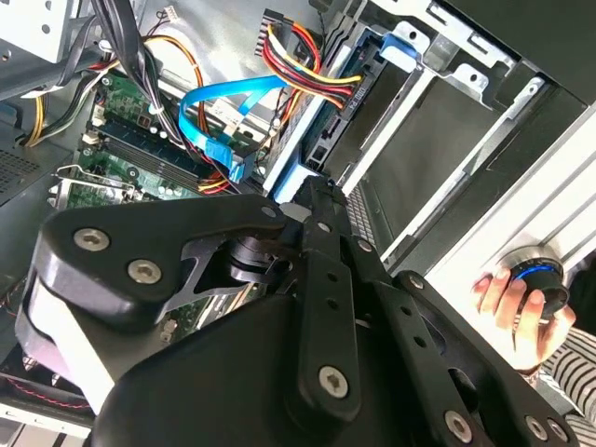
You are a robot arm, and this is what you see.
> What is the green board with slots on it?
A computer circuit board
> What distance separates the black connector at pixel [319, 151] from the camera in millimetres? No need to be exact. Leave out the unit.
197
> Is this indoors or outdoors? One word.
Indoors
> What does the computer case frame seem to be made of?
It seems to be made of metal.
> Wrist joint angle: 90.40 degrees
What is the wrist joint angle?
The wrist joint angle is 90.40 degrees.
